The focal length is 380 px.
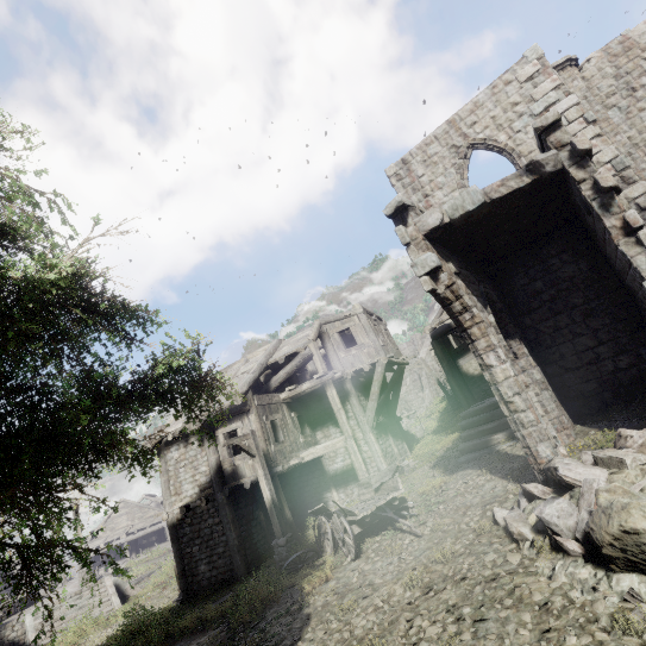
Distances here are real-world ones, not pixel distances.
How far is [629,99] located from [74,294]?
49.4 feet

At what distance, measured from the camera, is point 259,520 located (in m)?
15.8

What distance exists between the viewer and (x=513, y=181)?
804 centimetres

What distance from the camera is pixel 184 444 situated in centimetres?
1590

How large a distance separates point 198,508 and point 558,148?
16260 mm

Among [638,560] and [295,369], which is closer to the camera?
[638,560]

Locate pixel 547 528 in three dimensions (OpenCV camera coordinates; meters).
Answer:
(3.24, 2.98, 5.59)

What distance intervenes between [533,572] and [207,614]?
9.47 meters

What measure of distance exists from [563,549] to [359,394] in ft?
46.1

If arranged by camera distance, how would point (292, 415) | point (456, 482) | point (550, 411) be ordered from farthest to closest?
point (292, 415) → point (456, 482) → point (550, 411)

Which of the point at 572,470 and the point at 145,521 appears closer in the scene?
the point at 572,470

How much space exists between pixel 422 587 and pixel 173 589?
19.0 m

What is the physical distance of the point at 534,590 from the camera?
5.16 metres

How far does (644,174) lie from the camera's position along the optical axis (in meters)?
10.9

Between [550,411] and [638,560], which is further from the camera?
[550,411]

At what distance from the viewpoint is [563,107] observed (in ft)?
38.5

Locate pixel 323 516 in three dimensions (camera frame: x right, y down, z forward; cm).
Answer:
(-2, 578, 1135)

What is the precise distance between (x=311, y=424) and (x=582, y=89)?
1639 cm

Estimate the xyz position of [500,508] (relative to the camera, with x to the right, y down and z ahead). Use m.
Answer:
(3.43, 3.61, 7.49)

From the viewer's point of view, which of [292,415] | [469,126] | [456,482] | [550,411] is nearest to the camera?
[550,411]

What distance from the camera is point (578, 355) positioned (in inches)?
451

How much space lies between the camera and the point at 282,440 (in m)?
15.8

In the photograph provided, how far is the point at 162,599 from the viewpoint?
61.8 feet
